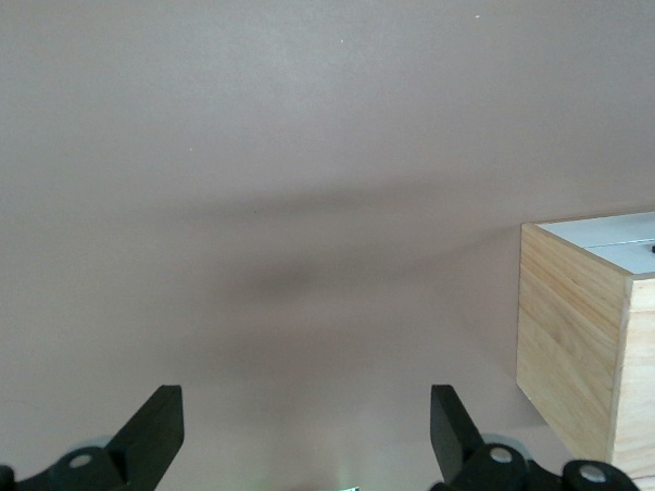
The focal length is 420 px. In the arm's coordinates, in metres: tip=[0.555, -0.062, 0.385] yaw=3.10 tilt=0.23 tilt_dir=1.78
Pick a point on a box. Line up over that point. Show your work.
Box: pixel (597, 330)
Where the gripper would land: (307, 191)
Error right in the image ≈ 0.295 m
Error up in the image ≈ -0.124 m
Image right, in the arm's axes = (cos(yaw), sin(yaw)) = (cos(3.10), sin(3.10)) = (-0.999, 0.042)
Image up, in the arm's axes = (-sin(yaw), cos(yaw)) = (-0.042, -0.999)
Move = error right × image right + error up × image up = 0.295 × (-0.999, 0.042) + (-0.124) × (-0.042, -0.999) = (-0.289, 0.136) m
New position = tip + move = (0.555, -0.062) + (-0.289, 0.136) = (0.266, 0.074) m
Distance to move = √((-0.289)² + 0.136²) = 0.319 m
Lined up to begin with (within 0.02 m)? 0.319 ≥ 0.02, so no
